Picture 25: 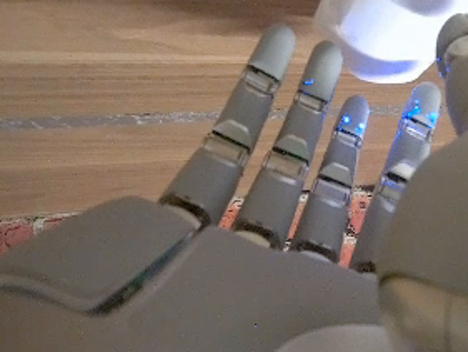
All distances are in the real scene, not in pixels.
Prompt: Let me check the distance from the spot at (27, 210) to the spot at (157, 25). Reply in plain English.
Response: The real-world distance between the spot at (27, 210) and the spot at (157, 25) is approximately 38.4 centimeters.

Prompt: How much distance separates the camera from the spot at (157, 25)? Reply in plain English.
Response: Along the camera's viewing axis, the spot at (157, 25) is 21.0 centimeters out.

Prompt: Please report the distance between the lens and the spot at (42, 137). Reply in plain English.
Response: The estimated depth of the spot at (42, 137) from the camera is 33.4 centimeters.

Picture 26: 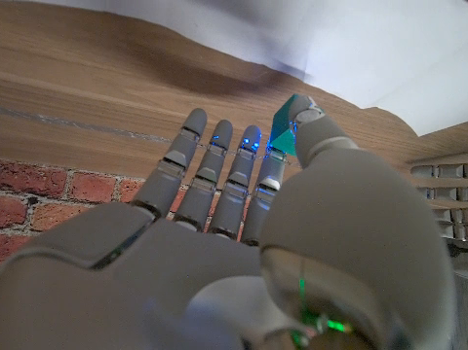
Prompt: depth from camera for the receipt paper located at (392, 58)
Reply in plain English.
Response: The estimated depth of the receipt paper located at (392, 58) from the camera is 14.0 centimeters.

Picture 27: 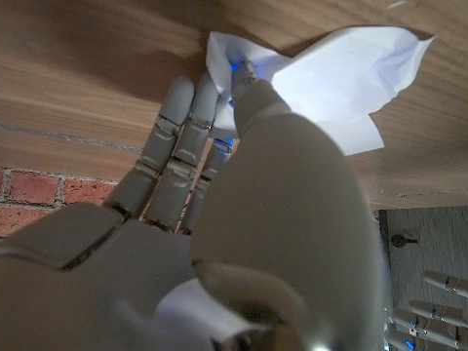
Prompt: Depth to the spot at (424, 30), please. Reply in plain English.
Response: The camera sees the spot at (424, 30) at a depth of 10.4 centimeters.

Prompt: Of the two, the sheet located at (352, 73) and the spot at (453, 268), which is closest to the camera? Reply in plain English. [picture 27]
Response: Between the sheet located at (352, 73) and the spot at (453, 268), the lens is nearest to the sheet located at (352, 73).

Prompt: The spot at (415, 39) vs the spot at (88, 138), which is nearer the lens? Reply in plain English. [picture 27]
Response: In the comparison between the spot at (415, 39) and the spot at (88, 138), the closer to the camera is the spot at (415, 39).

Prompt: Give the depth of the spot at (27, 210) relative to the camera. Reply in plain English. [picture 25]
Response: The spot at (27, 210) appears at a camera distance of 52.5 centimeters.

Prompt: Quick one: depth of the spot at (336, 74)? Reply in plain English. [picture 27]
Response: The distance between the lens and the spot at (336, 74) is 12.8 centimeters.

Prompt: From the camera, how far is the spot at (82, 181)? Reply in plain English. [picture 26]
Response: The picture puts the spot at (82, 181) at a depth of 49.5 centimeters.

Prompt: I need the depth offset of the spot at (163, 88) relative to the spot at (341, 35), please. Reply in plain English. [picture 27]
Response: The additional distance from the camera to the spot at (163, 88), beyond the spot at (341, 35), is 3.8 centimeters.

